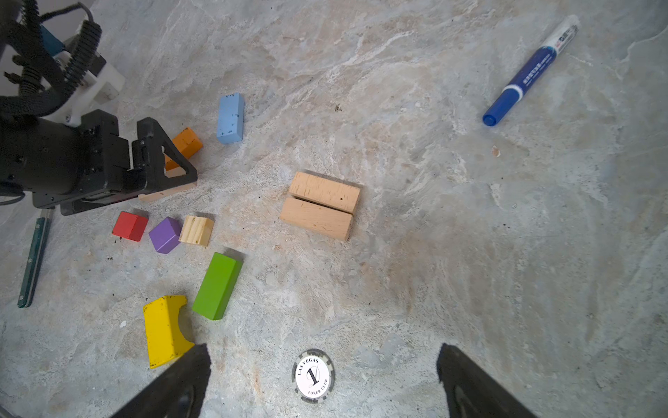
After spinning the image a half circle, would the red cube @ (130, 224) lie right or left of centre?
Right

Mirror this picture across its horizontal midline: is the green bar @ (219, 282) now right or left of centre?
Left

Which direction, right or left, would you tug the green bar to get it nearer the middle of the image?
Right

